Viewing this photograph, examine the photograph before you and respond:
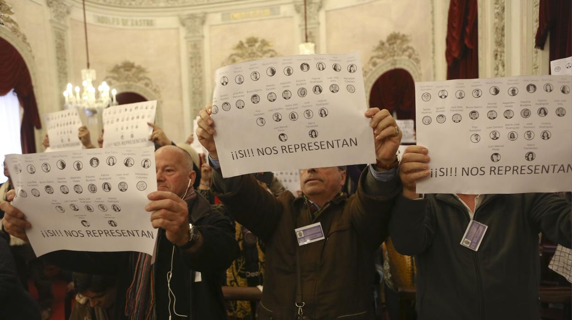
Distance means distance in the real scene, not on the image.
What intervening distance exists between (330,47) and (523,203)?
9286mm

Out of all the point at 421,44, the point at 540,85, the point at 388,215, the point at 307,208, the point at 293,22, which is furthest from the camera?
the point at 293,22

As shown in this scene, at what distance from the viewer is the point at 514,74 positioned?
4031 mm

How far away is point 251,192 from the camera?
1.93 meters

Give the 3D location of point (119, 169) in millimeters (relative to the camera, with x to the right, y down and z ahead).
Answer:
(-605, 34, 1479)

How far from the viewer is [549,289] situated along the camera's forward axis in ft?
7.39

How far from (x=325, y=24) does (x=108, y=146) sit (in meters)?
8.20

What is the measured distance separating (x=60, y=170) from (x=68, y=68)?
373 inches

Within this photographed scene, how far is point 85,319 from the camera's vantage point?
1.90 meters

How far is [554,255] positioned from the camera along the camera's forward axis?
1.82 meters

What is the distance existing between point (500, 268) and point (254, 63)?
4.27 ft

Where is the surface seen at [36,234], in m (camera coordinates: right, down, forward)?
(-1.01, 0.30, 1.64)

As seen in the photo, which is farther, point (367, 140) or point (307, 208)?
point (307, 208)

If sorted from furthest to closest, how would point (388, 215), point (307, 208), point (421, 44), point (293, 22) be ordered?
point (293, 22), point (421, 44), point (307, 208), point (388, 215)

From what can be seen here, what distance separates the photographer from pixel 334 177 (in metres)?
2.24

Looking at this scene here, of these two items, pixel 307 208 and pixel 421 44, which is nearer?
pixel 307 208

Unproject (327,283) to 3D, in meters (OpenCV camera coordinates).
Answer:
(0.19, 0.58, 1.92)

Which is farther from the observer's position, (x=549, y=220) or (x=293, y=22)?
(x=293, y=22)

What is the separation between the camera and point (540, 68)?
346cm

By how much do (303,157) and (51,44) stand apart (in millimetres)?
9641

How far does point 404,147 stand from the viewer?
2393 millimetres

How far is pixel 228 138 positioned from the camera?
5.18ft

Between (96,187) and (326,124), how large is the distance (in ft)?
2.90
